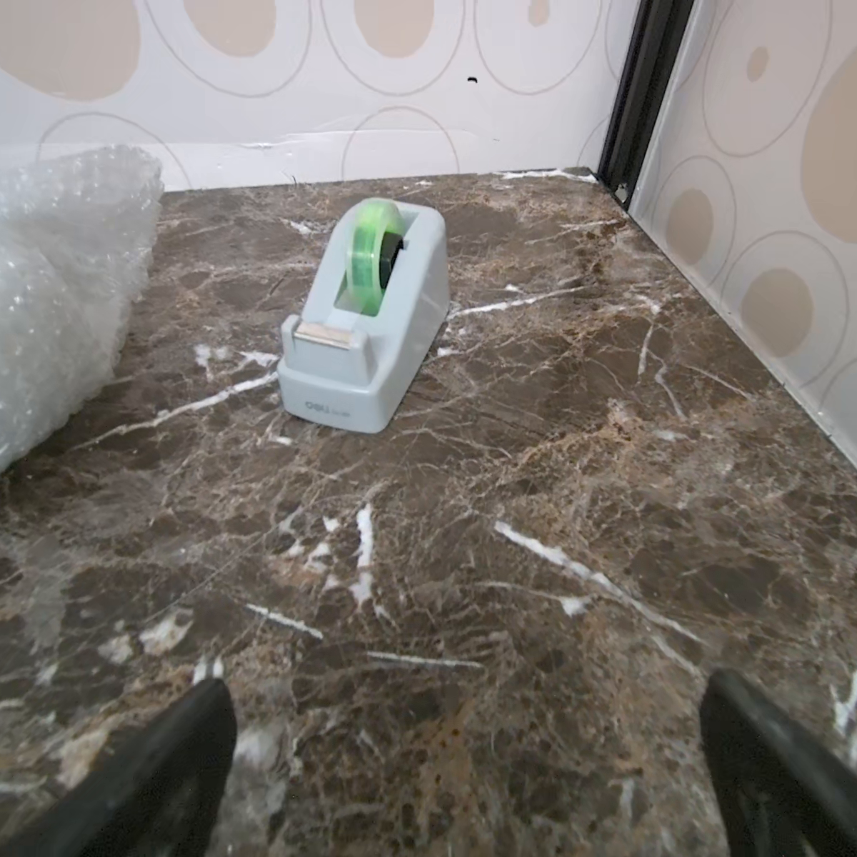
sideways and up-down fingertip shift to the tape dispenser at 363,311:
0.051 m to the left, then 0.032 m up
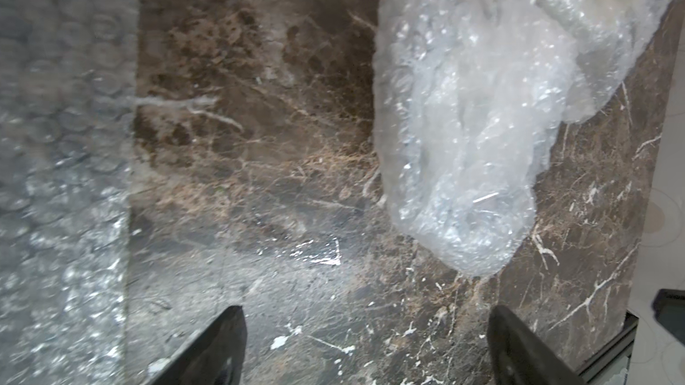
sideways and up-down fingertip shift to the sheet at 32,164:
0.135 m to the left, then 0.031 m up
